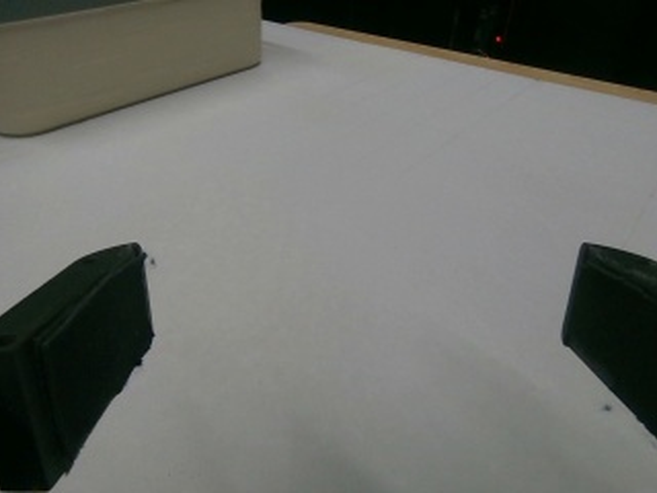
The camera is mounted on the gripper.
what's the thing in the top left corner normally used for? holding or storing things
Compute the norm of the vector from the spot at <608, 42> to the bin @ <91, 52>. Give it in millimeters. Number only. 1540
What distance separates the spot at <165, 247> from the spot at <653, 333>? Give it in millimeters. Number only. 195
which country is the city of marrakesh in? morocco
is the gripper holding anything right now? no, nothing
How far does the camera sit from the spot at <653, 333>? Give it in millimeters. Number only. 74
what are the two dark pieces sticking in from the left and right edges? the gripper's fingers
